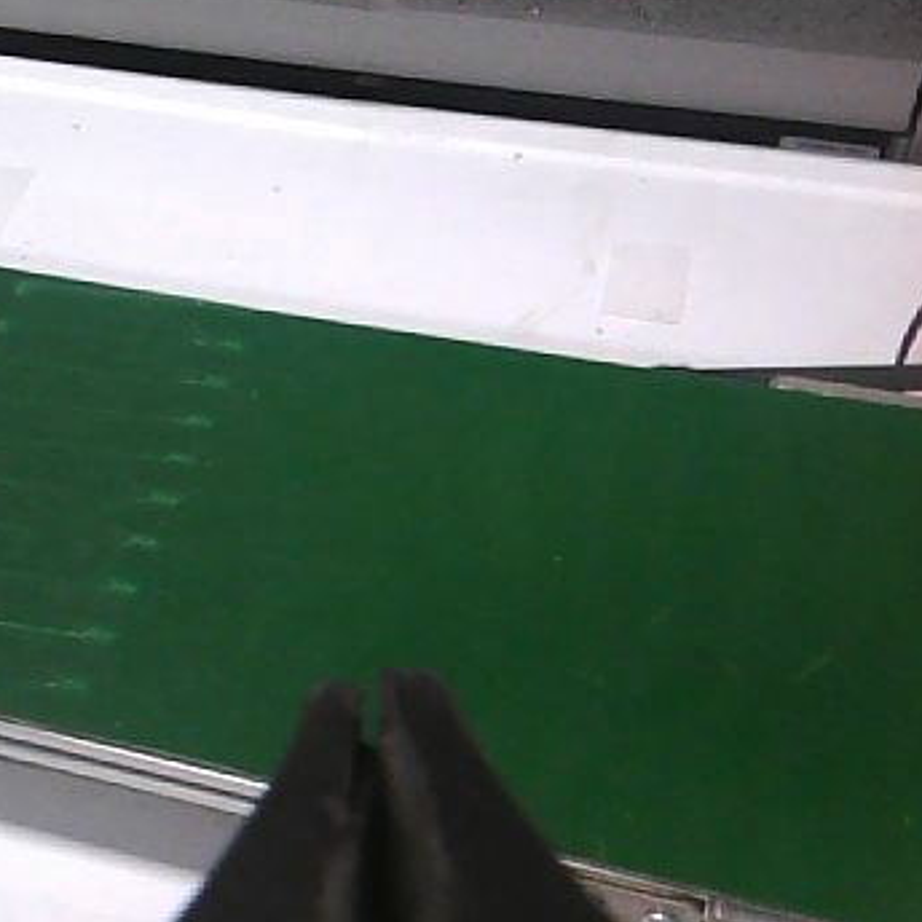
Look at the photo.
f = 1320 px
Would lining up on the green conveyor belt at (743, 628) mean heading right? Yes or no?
yes

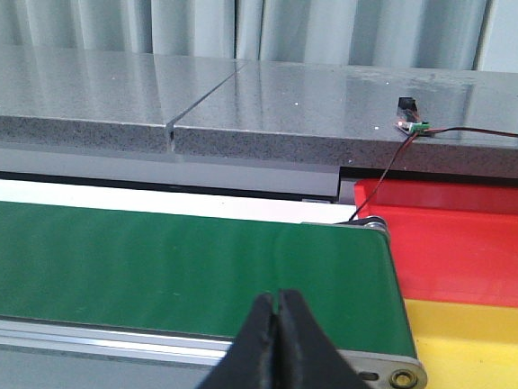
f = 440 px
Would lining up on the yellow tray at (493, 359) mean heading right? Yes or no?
yes

